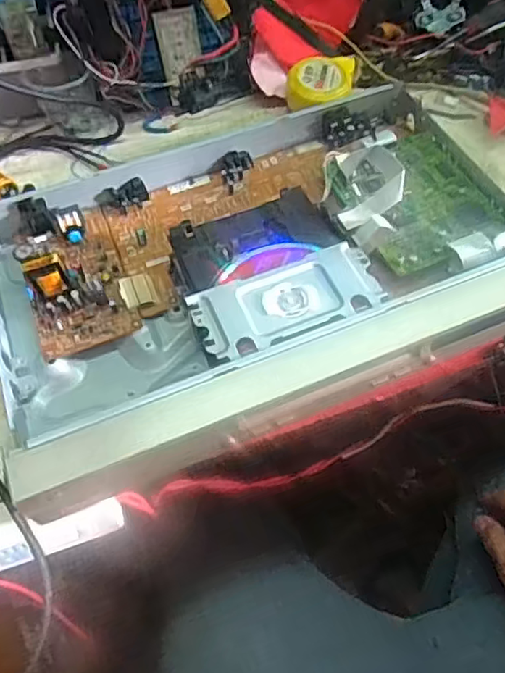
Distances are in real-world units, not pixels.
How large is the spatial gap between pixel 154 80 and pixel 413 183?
0.291 metres

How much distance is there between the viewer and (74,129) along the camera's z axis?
2.049 feet

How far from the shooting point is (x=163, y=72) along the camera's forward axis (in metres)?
0.596

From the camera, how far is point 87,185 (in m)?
0.522

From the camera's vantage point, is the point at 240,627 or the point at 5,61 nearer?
the point at 240,627

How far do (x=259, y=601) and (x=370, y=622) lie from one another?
102 millimetres

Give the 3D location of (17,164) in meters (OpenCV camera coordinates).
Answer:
(-0.237, -0.175, 0.609)

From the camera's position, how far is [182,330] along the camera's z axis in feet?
1.505

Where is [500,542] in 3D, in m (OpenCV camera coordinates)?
(0.224, 0.187, 0.511)

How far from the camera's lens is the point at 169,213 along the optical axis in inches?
20.59

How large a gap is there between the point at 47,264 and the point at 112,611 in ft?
1.667

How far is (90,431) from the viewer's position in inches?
14.72

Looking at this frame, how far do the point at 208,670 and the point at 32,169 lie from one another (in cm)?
50.6

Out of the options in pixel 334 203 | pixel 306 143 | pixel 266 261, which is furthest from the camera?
pixel 306 143

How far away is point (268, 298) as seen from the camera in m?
0.422

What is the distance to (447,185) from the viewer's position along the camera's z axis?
496 millimetres

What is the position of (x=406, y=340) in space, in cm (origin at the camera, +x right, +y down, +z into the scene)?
(10.5, 0.3, 39.1)

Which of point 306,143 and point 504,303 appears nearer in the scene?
point 504,303

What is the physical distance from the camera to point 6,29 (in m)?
0.541

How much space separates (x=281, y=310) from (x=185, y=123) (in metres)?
0.305

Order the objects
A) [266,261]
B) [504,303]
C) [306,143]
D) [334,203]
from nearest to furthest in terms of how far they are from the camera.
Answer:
[504,303]
[266,261]
[334,203]
[306,143]

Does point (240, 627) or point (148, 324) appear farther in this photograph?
point (240, 627)

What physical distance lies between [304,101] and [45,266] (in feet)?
0.962
